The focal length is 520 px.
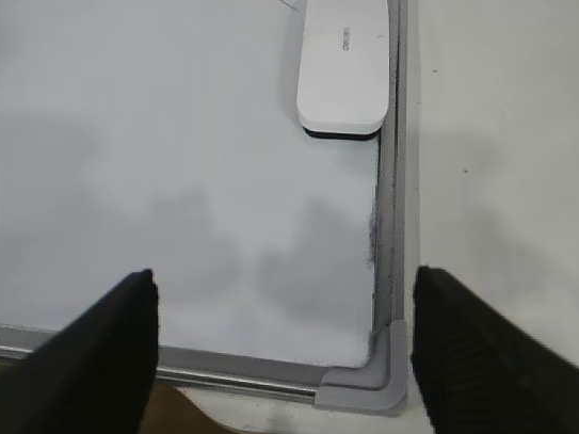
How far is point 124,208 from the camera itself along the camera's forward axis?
0.335 m

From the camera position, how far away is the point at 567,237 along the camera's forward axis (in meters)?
0.333

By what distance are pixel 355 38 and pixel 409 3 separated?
103 mm

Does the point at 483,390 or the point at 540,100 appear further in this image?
the point at 540,100

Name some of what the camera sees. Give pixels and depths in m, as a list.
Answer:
- blackboard (397, 171): 0.350 m
- eraser (342, 59): 0.357 m

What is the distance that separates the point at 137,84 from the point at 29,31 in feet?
0.356

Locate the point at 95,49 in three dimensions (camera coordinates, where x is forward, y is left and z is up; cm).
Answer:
(40.2, 15.0, 13.0)

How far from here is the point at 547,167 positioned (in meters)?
0.358

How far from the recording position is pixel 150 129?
1.195 ft

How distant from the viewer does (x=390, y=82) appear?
387 mm

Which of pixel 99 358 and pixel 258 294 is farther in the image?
pixel 258 294

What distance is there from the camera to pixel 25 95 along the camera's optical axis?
38.0 cm

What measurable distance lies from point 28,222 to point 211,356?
14.7 centimetres

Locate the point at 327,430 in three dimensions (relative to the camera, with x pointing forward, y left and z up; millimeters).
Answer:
(278, -20, -110)

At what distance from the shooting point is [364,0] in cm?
39.0

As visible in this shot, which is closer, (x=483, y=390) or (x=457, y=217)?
(x=483, y=390)

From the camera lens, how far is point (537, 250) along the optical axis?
329 mm

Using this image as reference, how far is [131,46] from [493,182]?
286 mm
